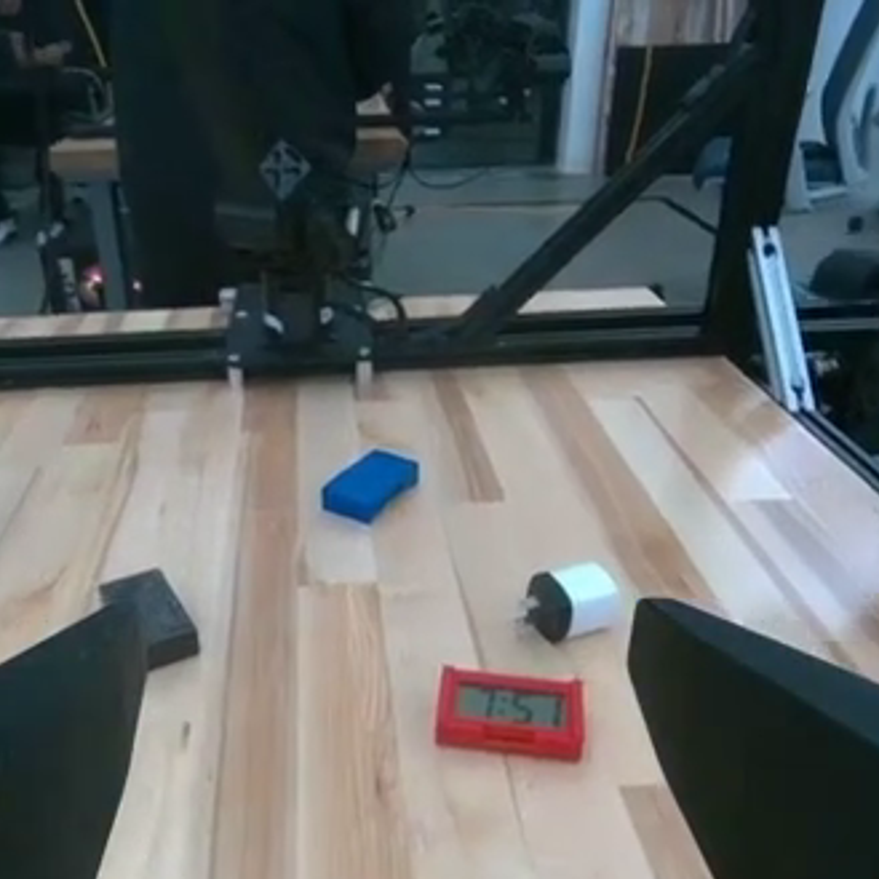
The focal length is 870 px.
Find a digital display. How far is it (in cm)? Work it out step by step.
Position in the image: (514, 706)
Edge pixels: (456, 699), (565, 712)
Span in pixels = √((565 − 456)² + (712 − 699)²) = 110 px
True span ≈ 4.8 cm
Depth = focal length × true span ÷ span in pixels = 870 × 4.8 ÷ 110 = 38.0 cm
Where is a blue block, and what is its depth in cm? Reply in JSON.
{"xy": [378, 479], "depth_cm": 55.8}
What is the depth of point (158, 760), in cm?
38.3
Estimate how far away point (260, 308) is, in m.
0.790
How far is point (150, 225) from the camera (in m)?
0.972
